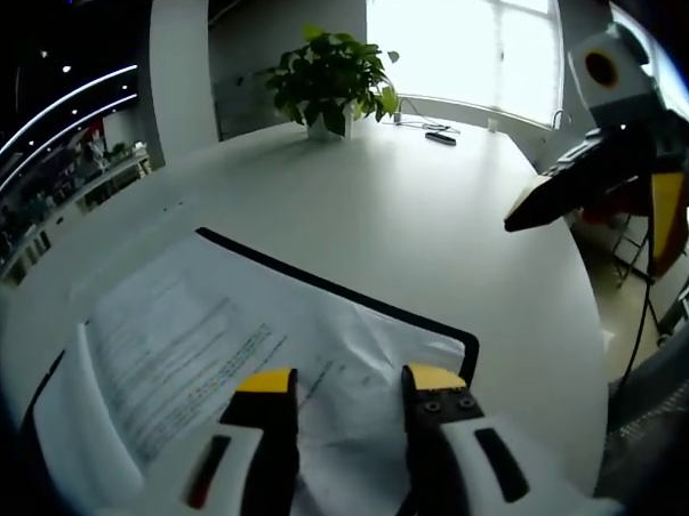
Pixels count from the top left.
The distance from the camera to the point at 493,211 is 278 mm.
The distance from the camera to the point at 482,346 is 134 mm.
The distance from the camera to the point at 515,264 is 195 mm.
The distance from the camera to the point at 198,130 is 2046 mm.
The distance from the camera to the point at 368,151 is 512 mm.
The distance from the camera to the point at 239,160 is 534 mm.
